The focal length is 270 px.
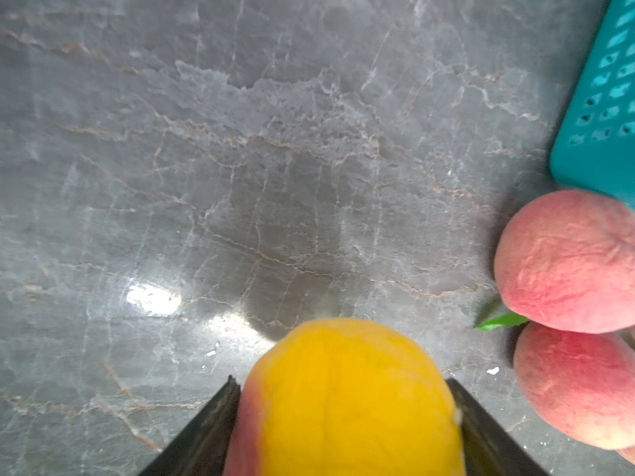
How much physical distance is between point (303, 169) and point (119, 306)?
0.10 m

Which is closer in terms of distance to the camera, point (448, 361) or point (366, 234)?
point (366, 234)

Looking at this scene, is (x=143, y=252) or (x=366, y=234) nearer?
(x=143, y=252)

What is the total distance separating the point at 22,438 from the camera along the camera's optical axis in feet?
0.43

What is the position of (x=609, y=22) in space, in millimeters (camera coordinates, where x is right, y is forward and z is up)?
(174, 146, 120)

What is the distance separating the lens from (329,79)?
0.422 feet

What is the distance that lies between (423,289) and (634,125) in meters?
0.13

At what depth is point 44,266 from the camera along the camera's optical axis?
0.12 meters

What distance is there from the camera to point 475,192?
16.0 centimetres

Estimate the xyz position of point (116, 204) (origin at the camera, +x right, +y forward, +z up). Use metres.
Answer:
(-0.085, 0.121, 0.013)

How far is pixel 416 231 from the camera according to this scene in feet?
0.51

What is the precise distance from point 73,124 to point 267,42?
83mm

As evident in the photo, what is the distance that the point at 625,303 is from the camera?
0.374 ft

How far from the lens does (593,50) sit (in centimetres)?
15.2

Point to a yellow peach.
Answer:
(347, 411)

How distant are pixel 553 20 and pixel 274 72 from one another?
0.17m

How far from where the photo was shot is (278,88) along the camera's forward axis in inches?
4.91
